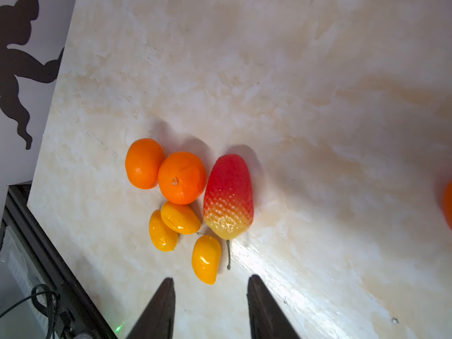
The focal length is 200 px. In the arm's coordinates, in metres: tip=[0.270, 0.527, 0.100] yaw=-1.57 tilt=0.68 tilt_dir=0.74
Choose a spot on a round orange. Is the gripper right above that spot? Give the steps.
Round orange: at (181, 172)
Where the gripper would land: (256, 238)
Offset right in the image: about -0.052 m
Offset up in the image: about 0.052 m
Image right, in the arm's axes = (cos(yaw), sin(yaw)) = (cos(-1.57), sin(-1.57)) = (0.001, -1.000)
Image up, in the arm's axes = (-sin(yaw), cos(yaw)) = (1.000, 0.001)
Move = offset right * image right + offset up * image up = -0.052 * (0.001, -1.000) + 0.052 * (1.000, 0.001) = (0.052, 0.052) m
New position = tip + move = (0.270, 0.527) + (0.052, 0.052) = (0.322, 0.579) m
Length of the move = sqrt(0.052^2 + 0.052^2) = 0.074 m
Lined up (within 0.02 m)? 0.074 >= 0.02, so no
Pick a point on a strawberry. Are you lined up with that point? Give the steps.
Strawberry: at (227, 206)
Where the gripper would land: (256, 238)
Offset right in the image: about -0.012 m
Offset up in the image: about 0.029 m
Image right, in the arm's axes = (cos(yaw), sin(yaw)) = (cos(-1.57), sin(-1.57)) = (0.001, -1.000)
Image up, in the arm's axes = (-sin(yaw), cos(yaw)) = (1.000, 0.001)
Move = offset right * image right + offset up * image up = -0.012 * (0.001, -1.000) + 0.029 * (1.000, 0.001) = (0.029, 0.012) m
New position = tip + move = (0.270, 0.527) + (0.029, 0.012) = (0.299, 0.539) m
Length of the move = sqrt(0.029^2 + 0.012^2) = 0.031 m
Lined up (within 0.02 m)? 0.031 >= 0.02, so no
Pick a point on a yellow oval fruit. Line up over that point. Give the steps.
Yellow oval fruit: at (179, 217)
Where the gripper would land: (256, 238)
Offset right in the image: about -0.061 m
Offset up in the image: about 0.015 m
Image right, in the arm's axes = (cos(yaw), sin(yaw)) = (cos(-1.57), sin(-1.57)) = (0.001, -1.000)
Image up, in the arm's axes = (-sin(yaw), cos(yaw)) = (1.000, 0.001)
Move = offset right * image right + offset up * image up = -0.061 * (0.001, -1.000) + 0.015 * (1.000, 0.001) = (0.015, 0.061) m
New position = tip + move = (0.270, 0.527) + (0.015, 0.061) = (0.285, 0.588) m
Length of the move = sqrt(0.015^2 + 0.061^2) = 0.063 m
Lined up before the move (within 0.02 m)? 0.063 >= 0.02, so no
